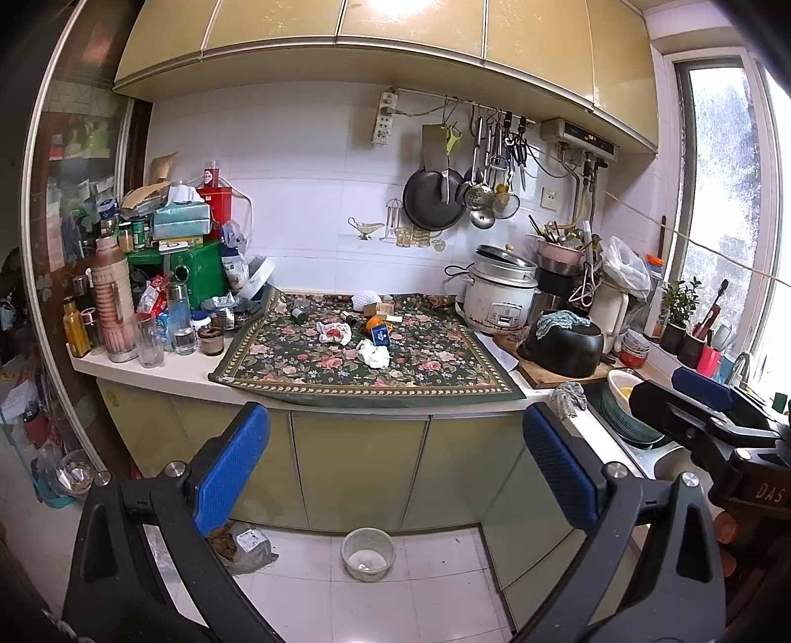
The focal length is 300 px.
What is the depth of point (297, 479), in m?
0.78
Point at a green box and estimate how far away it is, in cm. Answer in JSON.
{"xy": [195, 272], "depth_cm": 74.1}
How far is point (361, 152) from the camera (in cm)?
95.3
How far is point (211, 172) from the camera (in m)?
0.84
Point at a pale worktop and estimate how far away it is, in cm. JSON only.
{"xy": [148, 375], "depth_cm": 56.8}
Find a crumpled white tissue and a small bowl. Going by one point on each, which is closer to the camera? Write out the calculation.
Crumpled white tissue: at (374, 354), depth ≈ 79.9 cm
Small bowl: at (368, 546), depth ≈ 90.7 cm
Depths: 79.9 < 90.7
Closer: crumpled white tissue
